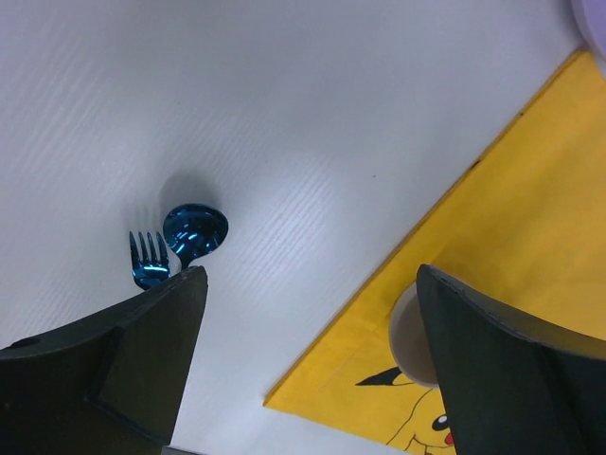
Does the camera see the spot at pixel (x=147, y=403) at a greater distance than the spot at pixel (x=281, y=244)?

no

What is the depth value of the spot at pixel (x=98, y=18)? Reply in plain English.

Its depth is about 7.4 inches.

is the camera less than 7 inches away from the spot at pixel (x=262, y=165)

no

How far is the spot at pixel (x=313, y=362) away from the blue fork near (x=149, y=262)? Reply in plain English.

I'd say 6.7 inches.

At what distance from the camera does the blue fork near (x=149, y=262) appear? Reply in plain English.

I'd say 9.7 inches.

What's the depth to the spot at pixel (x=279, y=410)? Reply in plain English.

About 13.8 inches from the camera.

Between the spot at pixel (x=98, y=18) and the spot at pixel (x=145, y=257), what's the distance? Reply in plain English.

That's roughly 5.5 inches.

